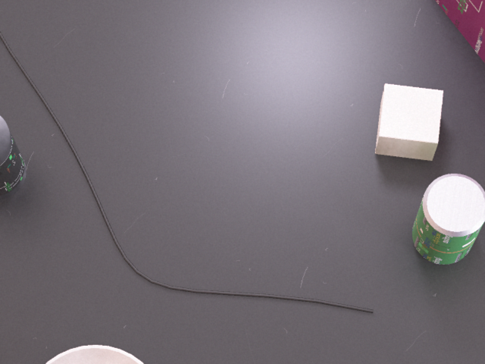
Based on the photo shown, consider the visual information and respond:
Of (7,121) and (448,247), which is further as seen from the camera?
(7,121)

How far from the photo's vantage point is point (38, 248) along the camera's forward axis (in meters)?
1.680

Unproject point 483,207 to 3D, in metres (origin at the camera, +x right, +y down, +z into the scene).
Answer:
(0.242, 0.025, 1.561)

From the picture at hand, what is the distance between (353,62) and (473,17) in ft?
0.473

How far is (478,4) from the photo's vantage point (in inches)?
64.95

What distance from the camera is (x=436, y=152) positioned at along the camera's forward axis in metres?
1.706

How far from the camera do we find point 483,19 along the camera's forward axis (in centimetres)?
166.2

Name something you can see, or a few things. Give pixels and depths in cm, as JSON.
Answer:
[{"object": "can", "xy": [449, 218], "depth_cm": 155.8}]

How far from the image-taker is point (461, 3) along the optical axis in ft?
5.547

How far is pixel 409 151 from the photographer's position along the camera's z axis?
1683 millimetres

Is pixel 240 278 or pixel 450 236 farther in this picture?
pixel 240 278

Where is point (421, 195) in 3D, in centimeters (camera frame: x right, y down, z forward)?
(19.5, 1.4, 169.2)

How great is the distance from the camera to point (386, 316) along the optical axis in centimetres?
165.3

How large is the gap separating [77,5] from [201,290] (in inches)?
14.22

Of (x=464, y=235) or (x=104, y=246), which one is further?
(x=104, y=246)

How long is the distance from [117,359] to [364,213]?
0.310 meters

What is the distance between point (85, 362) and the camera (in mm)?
1621

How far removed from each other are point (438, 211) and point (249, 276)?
229 mm
